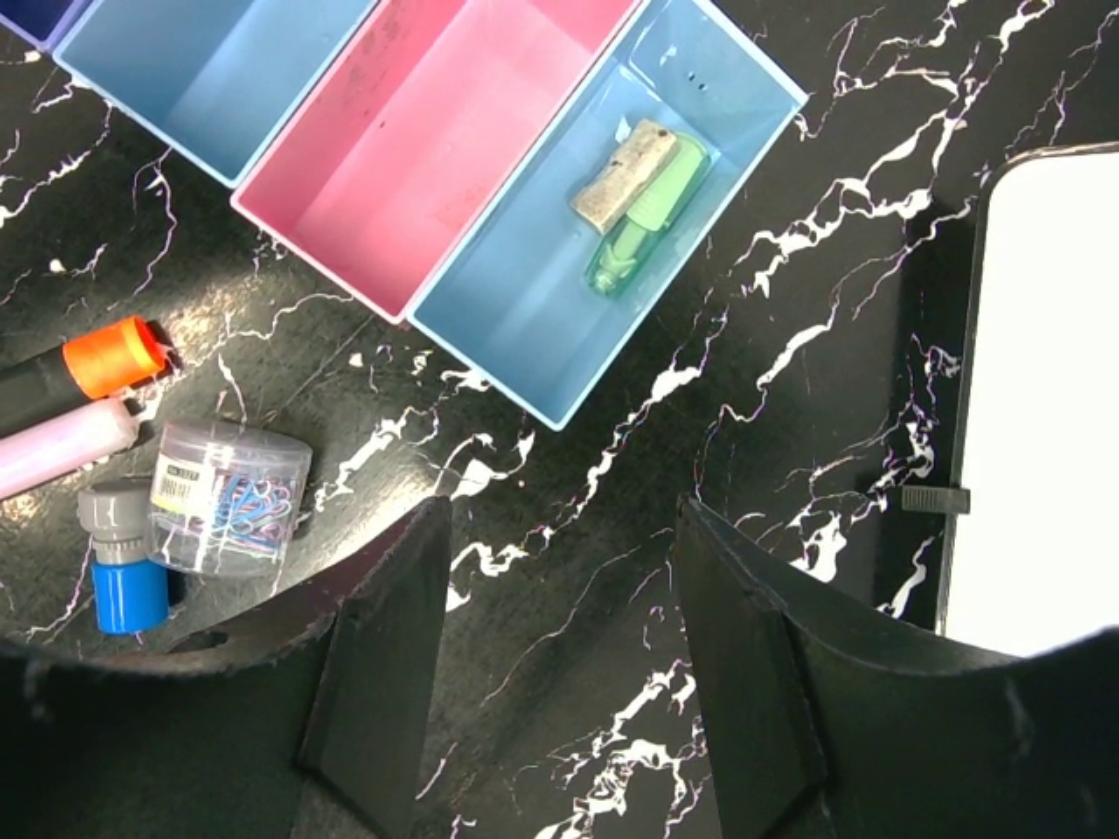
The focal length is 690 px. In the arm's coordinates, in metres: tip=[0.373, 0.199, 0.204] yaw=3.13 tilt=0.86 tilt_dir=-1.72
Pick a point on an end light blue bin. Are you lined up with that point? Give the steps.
End light blue bin: at (511, 305)
Spot straight below the gripper: (504, 457)
Error right in the image ≈ 0.003 m
Error up in the image ≈ 0.073 m
Image right, in the arm's axes = (cos(yaw), sin(yaw)) = (cos(3.13), sin(3.13)) = (-1.000, 0.012)
Image up, in the arm's axes = (-sin(yaw), cos(yaw)) = (-0.012, -1.000)
Move = error right * image right + error up * image up = 0.003 * (-1.000, 0.012) + 0.073 * (-0.012, -1.000) = (-0.004, -0.073) m
Target = tip + move = (0.373, 0.199) + (-0.004, -0.073) = (0.369, 0.126) m
Length of the move = sqrt((-0.004)^2 + (-0.073)^2) = 0.073 m
Lined up (within 0.02 m)? 0.073 >= 0.02, so no
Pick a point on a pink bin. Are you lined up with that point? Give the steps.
Pink bin: at (410, 135)
Spot straight below the gripper: (504, 457)
Error right in the image ≈ -0.043 m
Error up in the image ≈ 0.152 m
Image right, in the arm's axes = (cos(yaw), sin(yaw)) = (cos(3.13), sin(3.13)) = (-1.000, 0.012)
Image up, in the arm's axes = (-sin(yaw), cos(yaw)) = (-0.012, -1.000)
Move = error right * image right + error up * image up = -0.043 * (-1.000, 0.012) + 0.152 * (-0.012, -1.000) = (0.041, -0.153) m
Target = tip + move = (0.373, 0.199) + (0.041, -0.153) = (0.414, 0.046) m
Length of the move = sqrt(0.041^2 + (-0.153)^2) = 0.158 m
Lined up (within 0.02 m)? 0.158 >= 0.02, so no
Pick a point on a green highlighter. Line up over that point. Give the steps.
Green highlighter: at (635, 236)
Spot straight below the gripper: (504, 457)
Error right in the image ≈ 0.061 m
Error up in the image ≈ 0.104 m
Image right, in the arm's axes = (cos(yaw), sin(yaw)) = (cos(3.13), sin(3.13)) = (-1.000, 0.012)
Image up, in the arm's axes = (-sin(yaw), cos(yaw)) = (-0.012, -1.000)
Move = error right * image right + error up * image up = 0.061 * (-1.000, 0.012) + 0.104 * (-0.012, -1.000) = (-0.062, -0.103) m
Target = tip + move = (0.373, 0.199) + (-0.062, -0.103) = (0.311, 0.096) m
Length of the move = sqrt((-0.062)^2 + (-0.103)^2) = 0.120 m
Lined up already (within 0.02 m)? 0.120 >= 0.02, so no
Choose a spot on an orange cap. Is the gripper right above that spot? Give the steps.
Orange cap: at (114, 357)
Spot straight below the gripper: (504, 457)
Error right in the image ≈ -0.170 m
Error up in the image ≈ 0.048 m
Image right, in the arm's axes = (cos(yaw), sin(yaw)) = (cos(3.13), sin(3.13)) = (-1.000, 0.012)
Image up, in the arm's axes = (-sin(yaw), cos(yaw)) = (-0.012, -1.000)
Move = error right * image right + error up * image up = -0.170 * (-1.000, 0.012) + 0.048 * (-0.012, -1.000) = (0.169, -0.050) m
Target = tip + move = (0.373, 0.199) + (0.169, -0.050) = (0.542, 0.149) m
Length of the move = sqrt(0.169^2 + (-0.050)^2) = 0.176 m
Lined up (within 0.02 m)? 0.176 >= 0.02, so no
